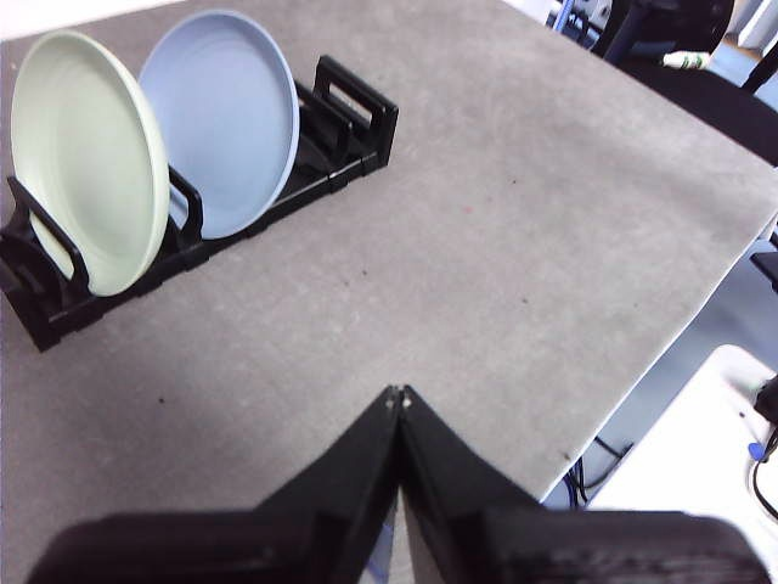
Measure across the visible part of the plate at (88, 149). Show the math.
Actual size ≈ 18.9 cm
Edge pixels: (28, 54), (156, 252)
Size in pixels = √((156 − 28)² + (252 − 54)²) = 236 px
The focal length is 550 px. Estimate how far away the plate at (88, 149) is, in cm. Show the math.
Depth = focal length × actual size / size in pixels = 550 × 18.9 / 236 = 44.0 cm
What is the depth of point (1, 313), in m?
0.452
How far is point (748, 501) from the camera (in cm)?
47.5
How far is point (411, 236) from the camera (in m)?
0.584
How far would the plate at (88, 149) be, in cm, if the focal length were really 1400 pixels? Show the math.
Depth = focal length × actual size / size in pixels = 1400 × 18.9 / 236 = 112.1 cm
